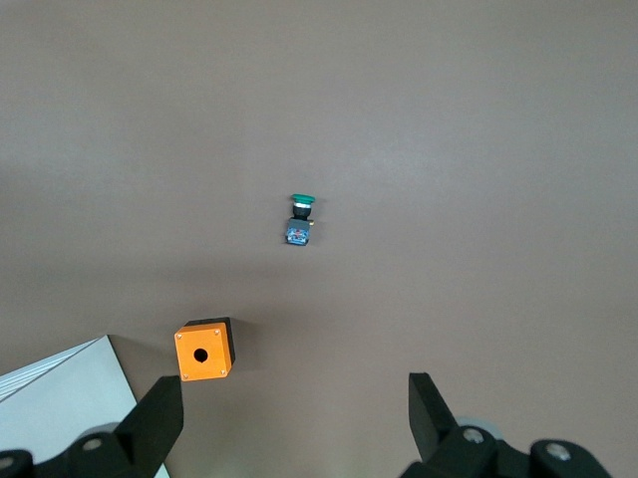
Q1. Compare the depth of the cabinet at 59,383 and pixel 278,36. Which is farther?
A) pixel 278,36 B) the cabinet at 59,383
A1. A

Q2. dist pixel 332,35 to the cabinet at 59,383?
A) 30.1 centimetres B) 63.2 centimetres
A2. B

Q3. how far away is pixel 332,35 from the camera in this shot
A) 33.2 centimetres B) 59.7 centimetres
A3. B

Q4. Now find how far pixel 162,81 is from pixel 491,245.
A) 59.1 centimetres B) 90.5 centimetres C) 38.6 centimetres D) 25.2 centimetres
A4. A

